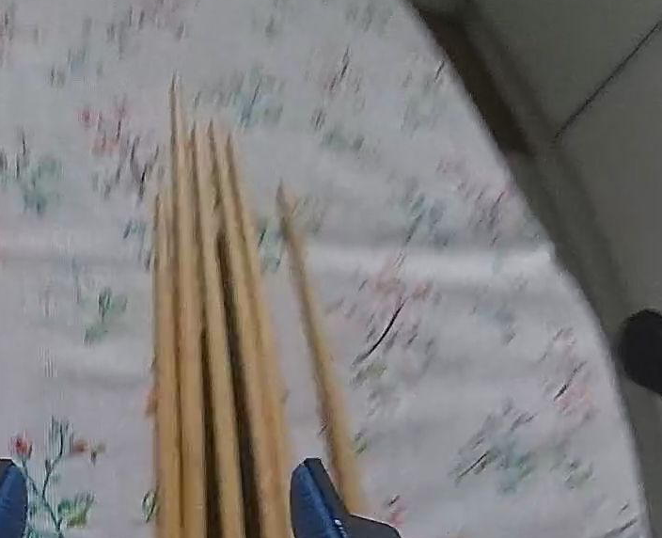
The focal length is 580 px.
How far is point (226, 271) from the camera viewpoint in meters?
0.24

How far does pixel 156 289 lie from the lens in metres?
0.22

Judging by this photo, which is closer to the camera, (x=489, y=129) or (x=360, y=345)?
(x=360, y=345)

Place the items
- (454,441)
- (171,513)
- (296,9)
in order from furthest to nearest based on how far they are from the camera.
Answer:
(296,9) → (454,441) → (171,513)

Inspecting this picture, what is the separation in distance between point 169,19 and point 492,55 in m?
0.93

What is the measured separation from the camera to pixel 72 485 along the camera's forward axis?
0.545 feet

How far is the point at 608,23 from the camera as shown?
803 millimetres

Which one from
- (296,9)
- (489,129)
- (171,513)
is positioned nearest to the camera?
(171,513)

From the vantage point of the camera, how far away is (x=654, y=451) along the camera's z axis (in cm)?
73.8

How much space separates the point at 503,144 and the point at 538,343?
2.480 feet

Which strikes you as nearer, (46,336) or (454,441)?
(46,336)

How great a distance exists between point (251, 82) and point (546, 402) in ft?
0.74

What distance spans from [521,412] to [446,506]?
69mm

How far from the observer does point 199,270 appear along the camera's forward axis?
0.756ft

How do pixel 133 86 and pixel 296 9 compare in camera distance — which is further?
pixel 296 9

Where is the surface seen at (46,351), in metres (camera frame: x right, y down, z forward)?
(-0.099, 0.028, 0.184)

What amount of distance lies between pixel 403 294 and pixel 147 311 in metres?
0.12

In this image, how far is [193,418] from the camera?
196 millimetres

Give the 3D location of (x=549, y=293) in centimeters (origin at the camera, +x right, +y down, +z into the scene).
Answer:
(13.1, 1.1, 32.7)

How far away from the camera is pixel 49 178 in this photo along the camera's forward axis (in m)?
0.22

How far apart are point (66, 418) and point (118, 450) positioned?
2.1 cm

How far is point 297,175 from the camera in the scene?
282 mm

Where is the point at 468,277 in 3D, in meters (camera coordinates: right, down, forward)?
(0.073, 0.003, 0.300)
